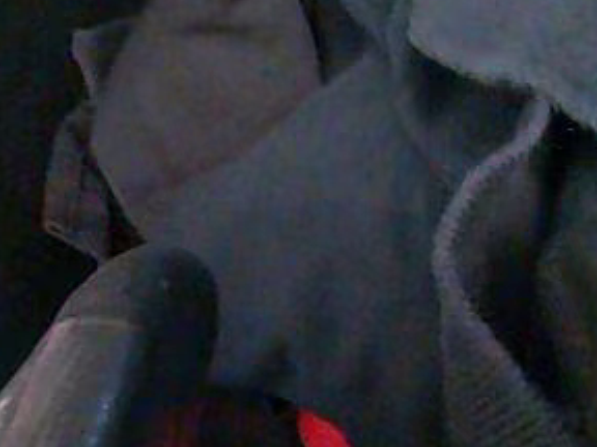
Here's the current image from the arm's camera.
the spot at pixel <353, 375> depth value - 16.5 centimeters.
the spot at pixel <517, 416> or the spot at pixel <30, 135> farther away - The spot at pixel <30, 135>.
the spot at pixel <357, 98>/the spot at pixel <166, 168> closer to camera - The spot at pixel <357, 98>.
